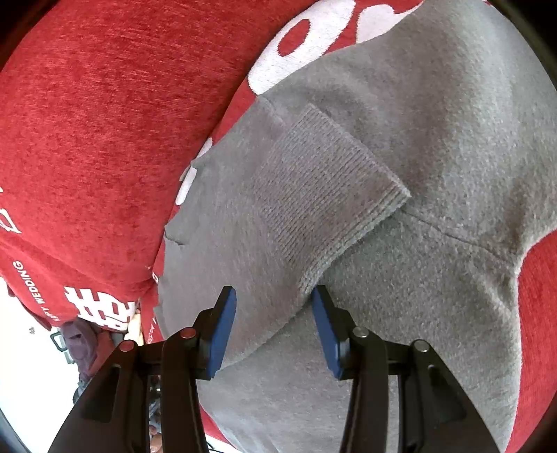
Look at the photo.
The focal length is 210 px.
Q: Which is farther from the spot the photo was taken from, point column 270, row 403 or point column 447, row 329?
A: Point column 270, row 403
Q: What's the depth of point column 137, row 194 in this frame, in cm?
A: 24.4 centimetres
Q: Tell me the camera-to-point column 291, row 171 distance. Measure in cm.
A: 13.8 centimetres
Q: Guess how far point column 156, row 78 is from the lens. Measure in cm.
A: 14.0 centimetres
